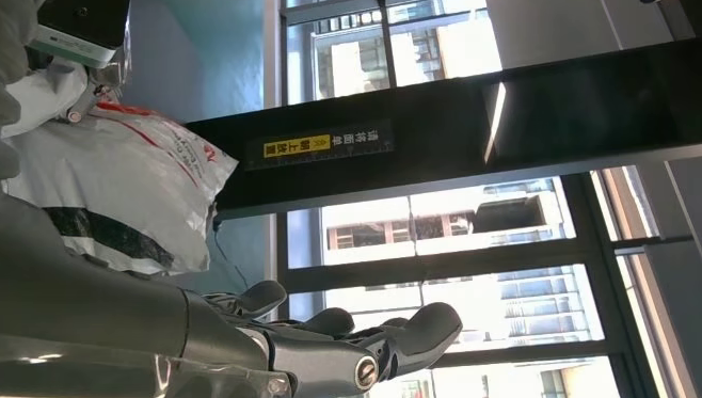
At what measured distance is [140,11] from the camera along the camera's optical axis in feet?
1.85

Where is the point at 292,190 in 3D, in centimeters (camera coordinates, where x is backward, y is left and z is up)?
(-61.7, 7.9, 1.1)

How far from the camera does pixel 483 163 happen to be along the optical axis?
0.58m

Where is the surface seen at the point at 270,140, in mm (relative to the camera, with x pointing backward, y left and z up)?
(-651, 115, 83)

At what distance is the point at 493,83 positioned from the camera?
613mm

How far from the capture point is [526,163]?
56.9cm

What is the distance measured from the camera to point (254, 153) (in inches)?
25.51

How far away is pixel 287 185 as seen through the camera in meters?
0.62

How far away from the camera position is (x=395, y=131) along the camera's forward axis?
2.028ft

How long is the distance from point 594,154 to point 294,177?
0.37m

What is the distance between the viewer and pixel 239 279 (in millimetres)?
861

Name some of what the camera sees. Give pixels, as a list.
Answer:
- package (120, 185)
